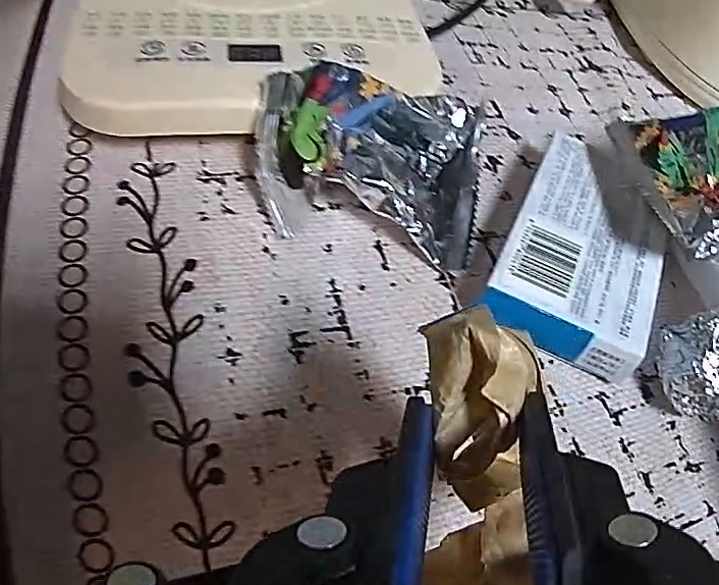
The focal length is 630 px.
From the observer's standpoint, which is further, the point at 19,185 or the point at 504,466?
the point at 19,185

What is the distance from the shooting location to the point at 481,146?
0.966ft

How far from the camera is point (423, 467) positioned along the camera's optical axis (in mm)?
94

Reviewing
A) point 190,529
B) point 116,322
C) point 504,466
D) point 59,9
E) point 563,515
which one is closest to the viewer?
point 563,515

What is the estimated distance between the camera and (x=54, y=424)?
179 millimetres

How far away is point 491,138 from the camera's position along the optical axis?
299mm

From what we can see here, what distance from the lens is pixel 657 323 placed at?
0.823 ft

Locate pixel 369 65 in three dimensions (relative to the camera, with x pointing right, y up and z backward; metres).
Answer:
(0.002, 0.100, -0.265)

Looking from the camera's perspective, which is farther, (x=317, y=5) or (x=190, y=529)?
(x=317, y=5)

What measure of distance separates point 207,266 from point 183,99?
6.7cm

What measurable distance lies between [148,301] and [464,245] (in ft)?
0.398

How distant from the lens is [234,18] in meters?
0.269

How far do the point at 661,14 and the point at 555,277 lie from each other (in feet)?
0.830

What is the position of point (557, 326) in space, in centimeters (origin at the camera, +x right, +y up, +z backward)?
(7.1, -1.3, -21.7)

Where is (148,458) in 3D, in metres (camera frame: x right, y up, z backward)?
(-0.066, -0.051, -0.182)

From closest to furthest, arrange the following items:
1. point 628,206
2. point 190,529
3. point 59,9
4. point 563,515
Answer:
point 563,515, point 190,529, point 628,206, point 59,9

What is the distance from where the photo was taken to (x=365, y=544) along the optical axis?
79 mm

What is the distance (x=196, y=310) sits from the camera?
0.215 metres

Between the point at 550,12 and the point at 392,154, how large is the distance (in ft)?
0.791

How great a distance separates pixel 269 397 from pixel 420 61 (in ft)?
0.550

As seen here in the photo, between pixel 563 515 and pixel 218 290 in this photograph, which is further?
pixel 218 290

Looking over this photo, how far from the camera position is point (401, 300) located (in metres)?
0.234

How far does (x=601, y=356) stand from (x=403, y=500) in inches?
6.10
